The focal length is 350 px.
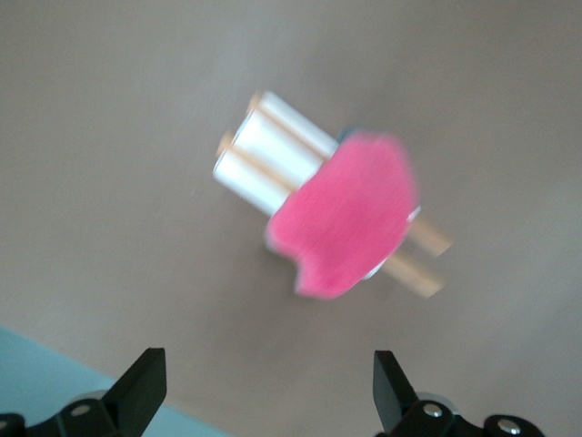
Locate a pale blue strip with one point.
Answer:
(55, 374)

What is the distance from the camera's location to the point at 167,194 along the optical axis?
39.6 centimetres

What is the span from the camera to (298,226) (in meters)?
0.281

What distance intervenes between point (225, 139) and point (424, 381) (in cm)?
42.1

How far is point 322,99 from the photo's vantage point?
1.313 feet

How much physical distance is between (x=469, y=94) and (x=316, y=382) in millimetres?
414

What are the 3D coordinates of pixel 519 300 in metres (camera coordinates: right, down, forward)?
(0.317, 0.110, 0.491)

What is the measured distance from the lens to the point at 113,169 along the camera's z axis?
1.258 feet

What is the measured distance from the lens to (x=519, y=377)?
51.8cm

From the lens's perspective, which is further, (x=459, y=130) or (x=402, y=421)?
(x=459, y=130)

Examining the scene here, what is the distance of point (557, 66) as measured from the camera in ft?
1.416

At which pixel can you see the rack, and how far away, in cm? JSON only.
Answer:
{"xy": [264, 150], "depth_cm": 39.7}

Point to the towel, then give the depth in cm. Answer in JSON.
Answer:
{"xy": [349, 214], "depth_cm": 27.8}

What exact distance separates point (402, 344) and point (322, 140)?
0.959 ft

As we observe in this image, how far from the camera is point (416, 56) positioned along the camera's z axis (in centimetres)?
40.6

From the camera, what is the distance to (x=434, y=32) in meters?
0.403

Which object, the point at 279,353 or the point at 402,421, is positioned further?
the point at 279,353

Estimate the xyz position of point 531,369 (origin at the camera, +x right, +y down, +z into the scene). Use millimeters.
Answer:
(353, 218, 518)

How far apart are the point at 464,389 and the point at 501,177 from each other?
30.5 cm

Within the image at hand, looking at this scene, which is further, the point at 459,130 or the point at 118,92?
the point at 459,130
